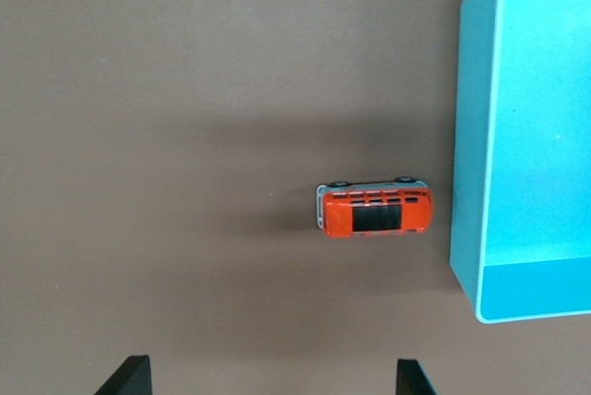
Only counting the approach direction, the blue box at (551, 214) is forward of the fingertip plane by 32.8 cm.
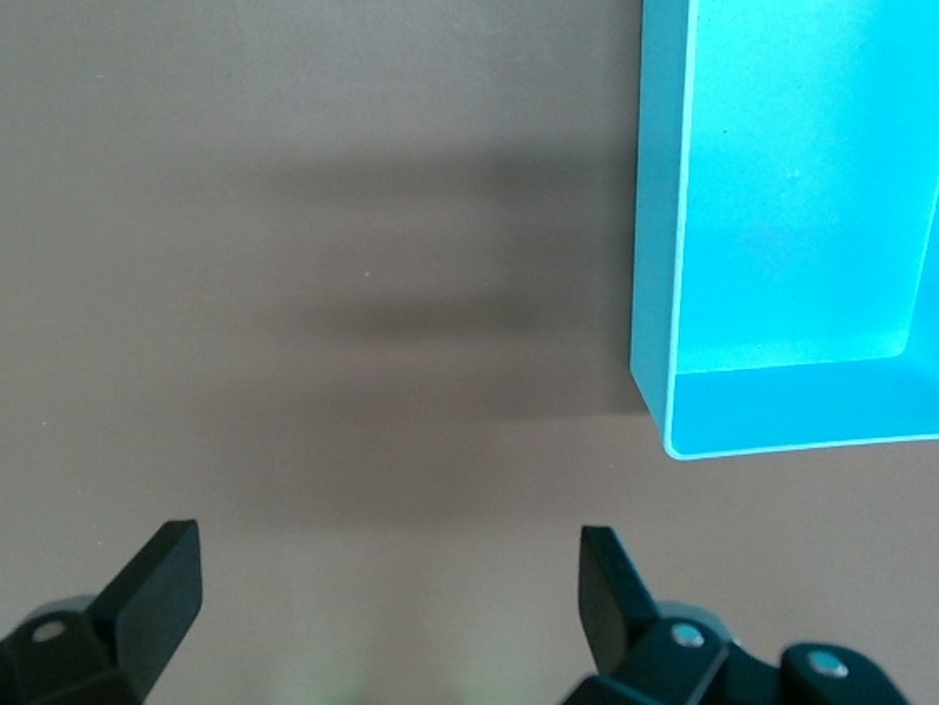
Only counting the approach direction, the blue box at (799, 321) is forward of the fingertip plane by 33.1 cm.
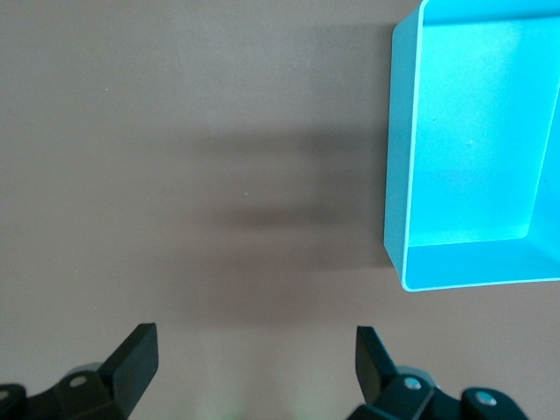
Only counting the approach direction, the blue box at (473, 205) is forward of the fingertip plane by 32.7 cm.
